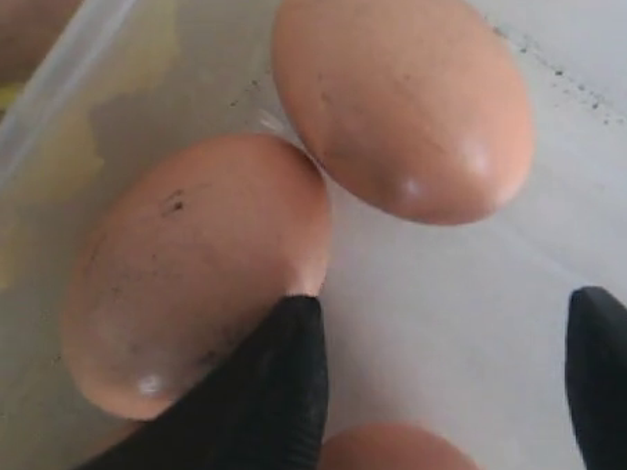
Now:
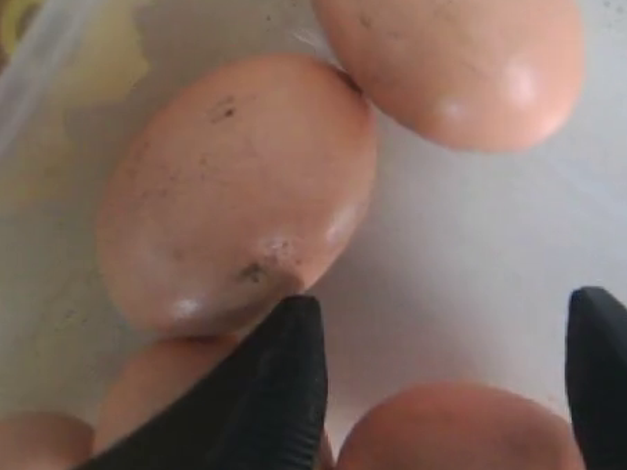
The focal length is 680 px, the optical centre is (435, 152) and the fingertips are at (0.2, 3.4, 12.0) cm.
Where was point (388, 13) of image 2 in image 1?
[350, 90]
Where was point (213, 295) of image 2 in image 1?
[175, 379]
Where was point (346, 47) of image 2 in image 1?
[307, 124]
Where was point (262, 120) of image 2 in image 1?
[227, 198]
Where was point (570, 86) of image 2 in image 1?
[524, 159]
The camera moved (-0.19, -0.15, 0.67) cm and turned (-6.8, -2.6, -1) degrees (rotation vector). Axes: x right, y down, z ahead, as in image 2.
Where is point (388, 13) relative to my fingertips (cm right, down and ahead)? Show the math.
Same point in image 1: (350, 90)
Lens distortion: small
Corrected for the turn = (350, 90) rotated by (6.8, 2.6, 1) degrees = (382, 7)
Disparity in x = 382 − 388 = -6 px, too small to triangulate
Depth by eye ≈ 10.9 cm
Right of the camera = (x − centre x) × depth ÷ focal length = (388 − 435) × 10.9 ÷ 680 = -0.8 cm
Down from the camera = (y − centre y) × depth ÷ focal length = (13 − 152) × 10.9 ÷ 680 = -2.2 cm
Offset = (right, down, depth) − fingertips = (-0.8, -2.2, 10.9) − (0.2, 3.4, 12.0) = (-1.0, -5.6, -1.1) cm
Would the fingertips close on that exact spot? no
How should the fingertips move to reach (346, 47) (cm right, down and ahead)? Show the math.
Same point in image 1: (307, 124)
Lens distortion: small
Corrected for the turn = (307, 124) rotated by (6.8, 2.6, 1) degrees = (339, 41)
Disparity in x = 339 − 346 = -7 px, too small to triangulate
Depth by eye ≈ 11.7 cm
Right of the camera = (x − centre x) × depth ÷ focal length = (346 − 435) × 11.7 ÷ 680 = -1.5 cm
Down from the camera = (y − centre y) × depth ÷ focal length = (47 − 152) × 11.7 ÷ 680 = -1.8 cm
Offset = (right, down, depth) − fingertips = (-1.5, -1.8, 11.7) − (0.2, 3.4, 12.0) = (-1.7, -5.2, -0.3) cm
Would the fingertips close on that exact spot? no
